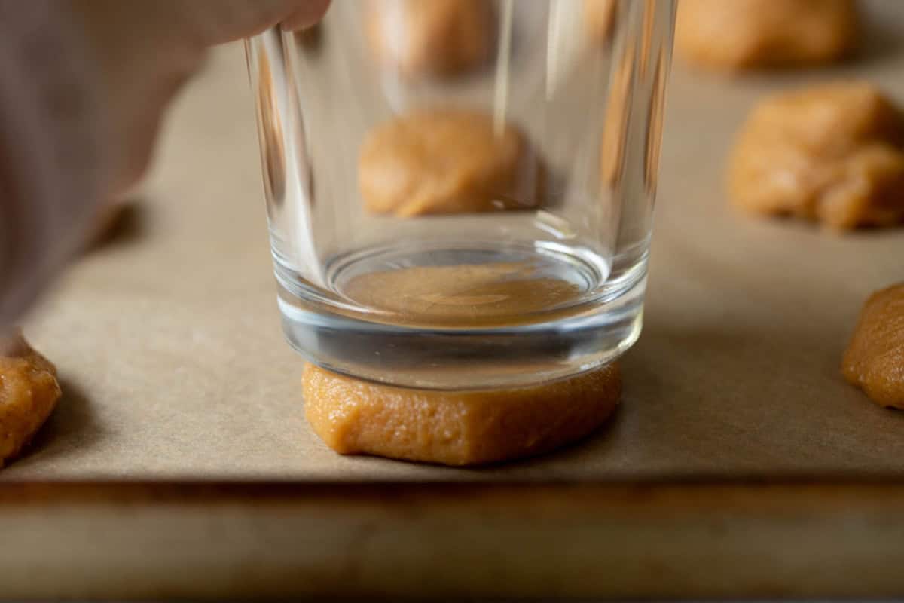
Which one's nearer, point [22, 224] or point [887, 271]? Reply in plain English. Answer: Comparing point [22, 224] with point [887, 271], the nearer to the camera is point [22, 224].
Quick one: depth of the cookie dough ball located at [456, 416]? Reply in plain English. Answer: From the viewpoint of this photo, the cookie dough ball located at [456, 416] is 11.0 inches away.
If I'm looking through this camera, how far away is the thick glass base located at [462, 313]? Reply in plain English. Answer: In camera coordinates, the thick glass base located at [462, 313] has a depth of 10.7 inches.
Between point [883, 128] and point [628, 310], which is at greater depth? Reply in plain English. Answer: For point [883, 128] versus point [628, 310], the deeper object is point [883, 128].
Measure the straight-line distance from point [887, 271] to the thick glass base located at [462, 313]. Reply in plain English. Answer: The estimated distance from the thick glass base located at [462, 313] to point [887, 271] is 5.1 inches.
What is the direct line distance between the cookie dough ball located at [456, 416] and point [22, 224]? Reply in plain English. Answer: The distance of the cookie dough ball located at [456, 416] from point [22, 224] is about 3.4 inches.
